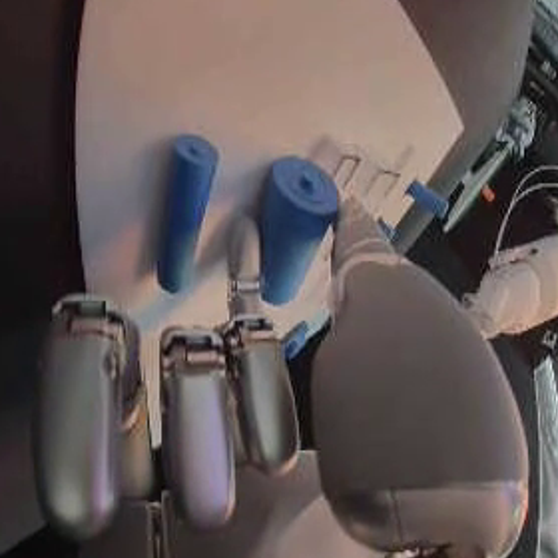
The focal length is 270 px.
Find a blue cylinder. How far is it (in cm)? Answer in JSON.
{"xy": [194, 166], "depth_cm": 7.1}
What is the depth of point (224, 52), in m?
0.07
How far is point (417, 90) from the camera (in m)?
0.15
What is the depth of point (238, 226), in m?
0.12
